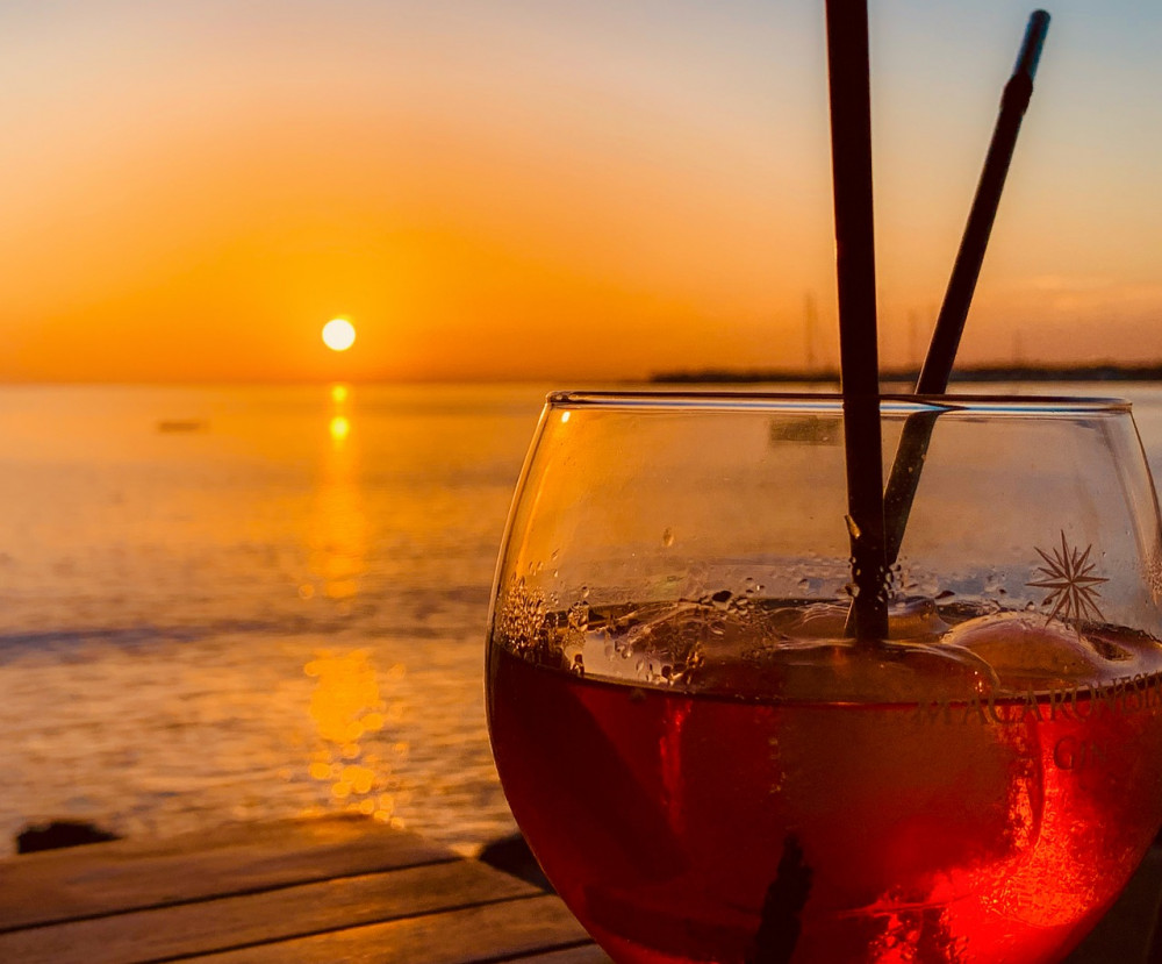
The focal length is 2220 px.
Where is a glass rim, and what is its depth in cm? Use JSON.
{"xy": [838, 399], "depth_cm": 30.9}
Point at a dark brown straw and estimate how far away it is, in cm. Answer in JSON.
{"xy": [959, 285], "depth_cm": 33.6}
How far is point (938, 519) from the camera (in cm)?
31.4
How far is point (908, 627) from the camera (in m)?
0.316
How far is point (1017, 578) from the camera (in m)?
0.321
